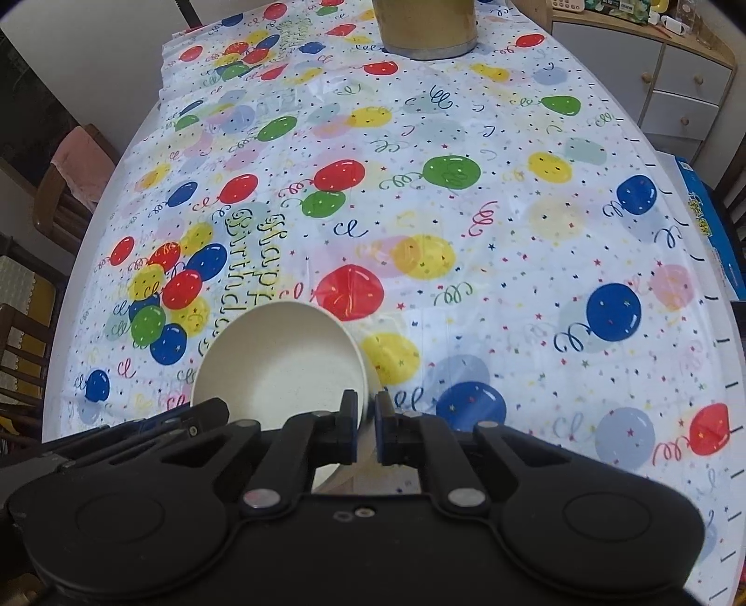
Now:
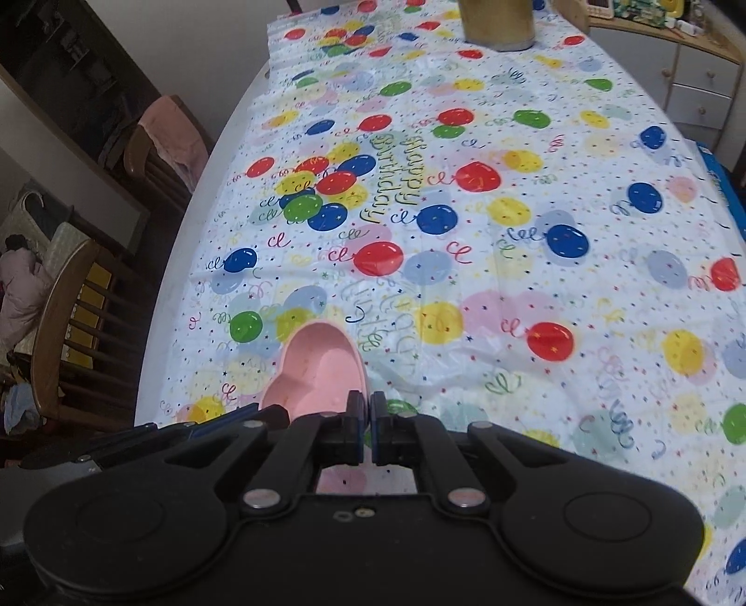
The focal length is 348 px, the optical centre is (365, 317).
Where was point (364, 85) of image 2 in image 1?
[242, 124]
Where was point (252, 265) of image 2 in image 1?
[105, 395]
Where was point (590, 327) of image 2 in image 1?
hidden
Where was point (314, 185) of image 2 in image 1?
[160, 290]
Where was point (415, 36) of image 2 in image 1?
[321, 46]
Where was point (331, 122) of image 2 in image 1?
[194, 187]
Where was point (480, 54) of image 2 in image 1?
[395, 67]
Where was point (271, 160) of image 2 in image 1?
[131, 241]
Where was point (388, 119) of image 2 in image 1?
[254, 182]
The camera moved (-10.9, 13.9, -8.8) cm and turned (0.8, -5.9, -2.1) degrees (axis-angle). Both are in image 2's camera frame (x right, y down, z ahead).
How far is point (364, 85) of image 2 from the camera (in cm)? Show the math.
Same point in image 1: (242, 124)
Lens distortion: too large to triangulate
Depth by eye ≈ 48.9 cm
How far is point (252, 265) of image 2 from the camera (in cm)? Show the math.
Same point in image 1: (105, 395)
Lens distortion: too large to triangulate
Depth by eye ≈ 39.7 cm
